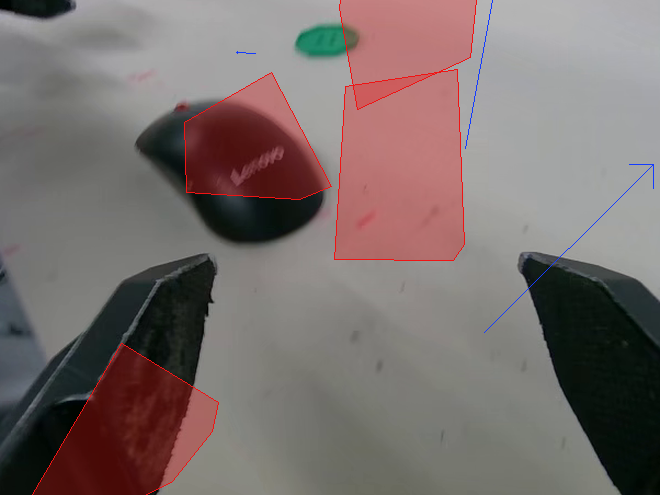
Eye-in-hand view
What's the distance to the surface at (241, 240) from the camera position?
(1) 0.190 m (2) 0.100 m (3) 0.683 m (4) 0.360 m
1
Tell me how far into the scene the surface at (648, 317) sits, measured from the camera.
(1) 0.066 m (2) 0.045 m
1
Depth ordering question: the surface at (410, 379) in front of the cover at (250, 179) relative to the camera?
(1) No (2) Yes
2
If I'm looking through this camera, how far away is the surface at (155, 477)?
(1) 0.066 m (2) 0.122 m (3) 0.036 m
1
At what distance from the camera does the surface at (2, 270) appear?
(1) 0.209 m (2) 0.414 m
1
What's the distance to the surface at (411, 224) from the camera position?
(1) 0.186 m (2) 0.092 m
1
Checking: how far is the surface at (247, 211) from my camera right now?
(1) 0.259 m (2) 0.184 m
2
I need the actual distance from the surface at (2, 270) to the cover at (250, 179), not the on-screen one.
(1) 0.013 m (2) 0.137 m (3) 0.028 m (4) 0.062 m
2
